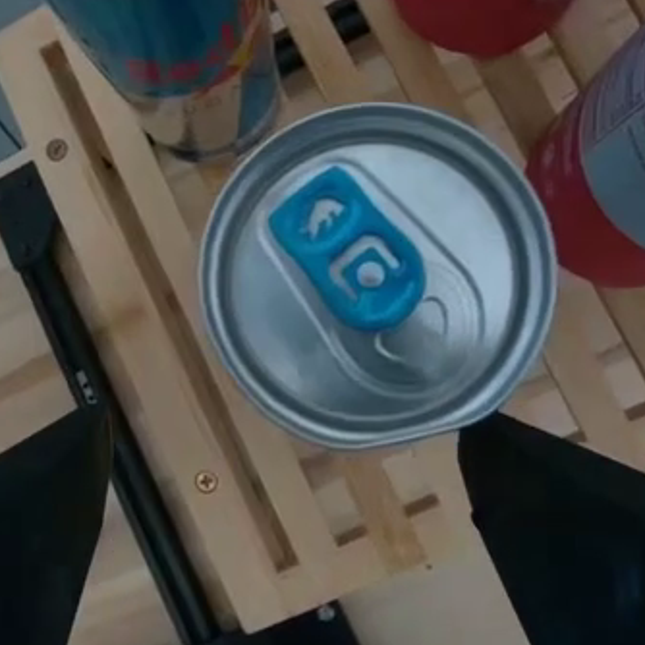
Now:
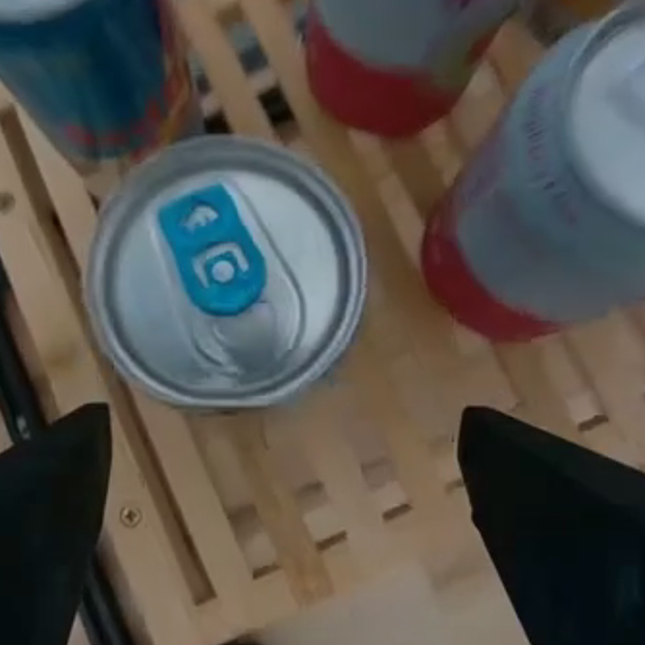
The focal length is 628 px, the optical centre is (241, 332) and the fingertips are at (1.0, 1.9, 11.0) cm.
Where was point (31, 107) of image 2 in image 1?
[86, 39]
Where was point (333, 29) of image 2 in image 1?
out of view
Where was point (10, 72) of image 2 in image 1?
out of view
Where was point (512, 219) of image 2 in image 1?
out of view
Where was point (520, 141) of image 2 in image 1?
out of view
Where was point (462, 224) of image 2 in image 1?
[590, 158]
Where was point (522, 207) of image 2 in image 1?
out of view
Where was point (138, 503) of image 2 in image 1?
[213, 468]
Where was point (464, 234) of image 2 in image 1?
[593, 171]
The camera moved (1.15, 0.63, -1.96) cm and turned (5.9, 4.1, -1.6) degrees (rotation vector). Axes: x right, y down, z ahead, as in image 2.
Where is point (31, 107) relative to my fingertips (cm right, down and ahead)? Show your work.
In image 1: (86, 39)
Lens distortion: small
Corrected for the turn = (86, 39) rotated by (-5.9, -4.1, 1.6) degrees = (52, 105)
Disparity in x = 52 − 31 = 21 px
Pixels from centre = 52 − 241 = -189 px
Depth = (focal length × move right − pixels from centre × move ahead) / disparity = (628 × 1.15 − (-189) × (-1.96)) / 21 = (722.2 − 370.44) / 21 = 351.76 / 21 = 16.8 cm
Right of the camera = (x − centre x) × depth / focal length = (31 − 241) × 16.8 / 628 = -5.6 cm
Down from the camera = (y − centre y) × depth / focal length = (107 − 332) × 16.8 / 628 = -6.0 cm
From the fingertips = (right, down, depth) − fingertips = (-5.6, -6.0, 16.8) − (1.0, 1.9, 11.0) = (-6.6, -7.9, 5.8) cm
If I closed now, would that point be between the fingertips? no
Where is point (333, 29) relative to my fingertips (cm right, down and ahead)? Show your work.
In image 1: out of view, so can't triangulate
Depth by eye ≈ 20.3 cm
Right of the camera = (x − centre x) × depth / focal length = (333 − 241) × 20.3 / 628 = 3.0 cm
Down from the camera = (y − centre y) × depth / focal length = (29 − 332) × 20.3 / 628 = -9.8 cm
From the fingertips = (right, down, depth) − fingertips = (3.0, -9.8, 20.3) − (1.0, 1.9, 11.0) = (2.0, -11.7, 9.3) cm
If I closed now, would that point be between the fingertips? no
